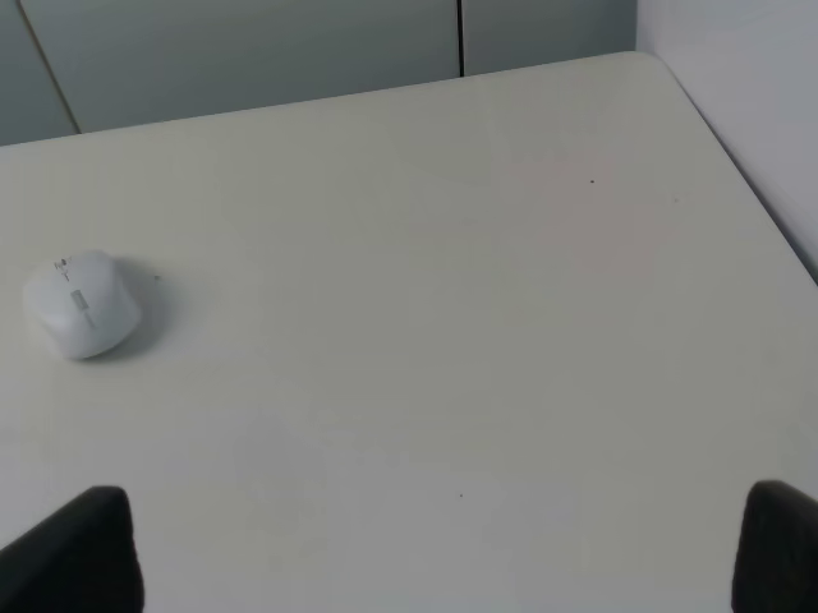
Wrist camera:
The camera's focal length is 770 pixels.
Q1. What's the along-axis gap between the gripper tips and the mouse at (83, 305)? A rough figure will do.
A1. Along the tool axis, the mouse at (83, 305) sits beyond the tool tip by 13in.

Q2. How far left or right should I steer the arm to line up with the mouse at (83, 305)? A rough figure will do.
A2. The TCP must translate sideways to align with the mouse at (83, 305), by 8in to the left.

